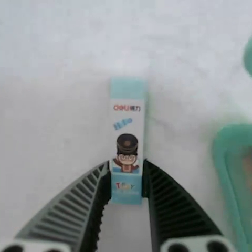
Looking through the camera, the surface at (235, 69) is about 134 mm away.
The camera sees the light blue eraser at (127, 137) at a depth of 124 mm.
Between the surface at (69, 112) and the surface at (184, 14), the greater distance from the camera belongs to the surface at (69, 112).
The estimated depth of the surface at (49, 73) from the camera is 154 mm.
The surface at (69, 136) has a depth from the camera of 159 mm.
Seen from the camera, of the surface at (190, 151) and the surface at (121, 151) the further one is the surface at (190, 151).
The real-world distance between the surface at (69, 112) and the light blue eraser at (127, 137) is approximately 52 mm.
